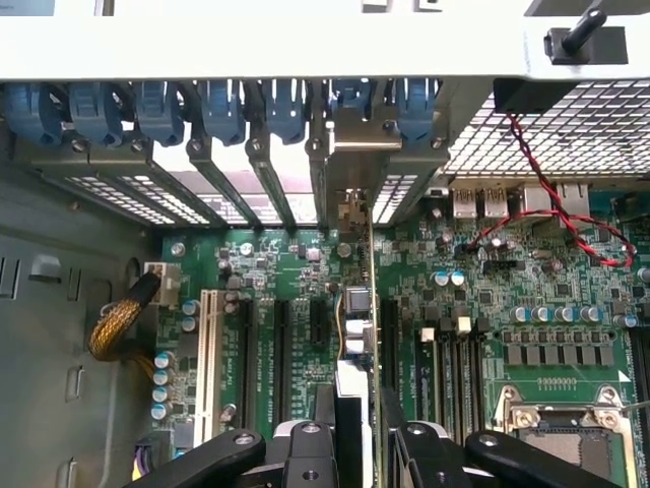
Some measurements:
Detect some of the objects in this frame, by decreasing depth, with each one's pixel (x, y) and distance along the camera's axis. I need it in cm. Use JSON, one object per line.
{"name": "black memory slot", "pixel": [248, 337], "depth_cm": 23.1}
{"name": "black memory slot", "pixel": [282, 343], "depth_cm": 23.1}
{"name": "green motherboard", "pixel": [519, 336], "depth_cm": 22.9}
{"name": "black memory slot", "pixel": [640, 338], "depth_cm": 22.7}
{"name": "black memory slot", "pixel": [389, 352], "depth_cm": 22.7}
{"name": "black memory slot", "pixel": [475, 345], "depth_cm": 22.6}
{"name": "black memory slot", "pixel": [456, 347], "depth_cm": 22.6}
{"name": "silver capacitor", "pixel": [517, 314], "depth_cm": 22.5}
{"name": "silver capacitor", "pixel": [563, 314], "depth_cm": 22.4}
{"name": "silver capacitor", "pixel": [539, 313], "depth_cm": 22.3}
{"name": "silver capacitor", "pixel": [588, 314], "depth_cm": 22.3}
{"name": "white expansion slot", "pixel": [206, 427], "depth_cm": 21.6}
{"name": "blue plastic clip", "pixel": [355, 94], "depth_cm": 12.8}
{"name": "blue plastic clip", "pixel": [223, 120], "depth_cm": 12.4}
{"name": "blue plastic clip", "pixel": [285, 118], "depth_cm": 12.4}
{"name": "blue plastic clip", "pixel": [159, 118], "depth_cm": 12.4}
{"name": "blue plastic clip", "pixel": [30, 112], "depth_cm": 12.3}
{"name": "blue plastic clip", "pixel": [94, 112], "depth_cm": 12.2}
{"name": "blue plastic clip", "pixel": [414, 102], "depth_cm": 12.1}

